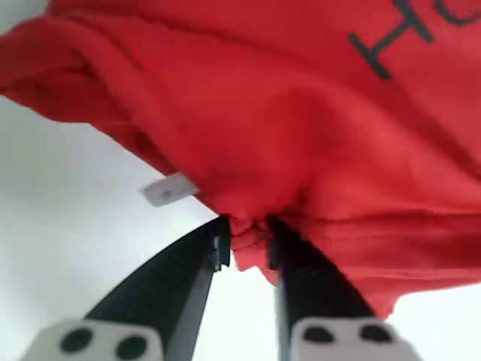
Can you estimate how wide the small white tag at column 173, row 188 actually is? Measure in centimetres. 1.0 cm
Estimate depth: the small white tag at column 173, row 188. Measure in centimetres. 13.1 cm
